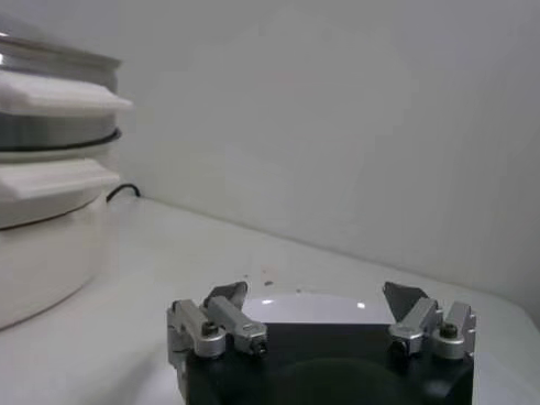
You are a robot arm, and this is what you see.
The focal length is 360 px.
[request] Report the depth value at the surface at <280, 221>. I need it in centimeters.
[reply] Maybe 58.4 centimeters.
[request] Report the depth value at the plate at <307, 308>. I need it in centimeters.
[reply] Maybe 37.2 centimeters.
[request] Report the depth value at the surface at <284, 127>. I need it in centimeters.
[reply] Maybe 54.9 centimeters.
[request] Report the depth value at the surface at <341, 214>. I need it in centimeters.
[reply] Maybe 54.9 centimeters.
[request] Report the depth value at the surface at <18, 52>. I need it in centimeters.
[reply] Maybe 24.4 centimeters.
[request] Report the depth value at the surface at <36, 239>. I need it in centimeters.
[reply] Maybe 29.7 centimeters.
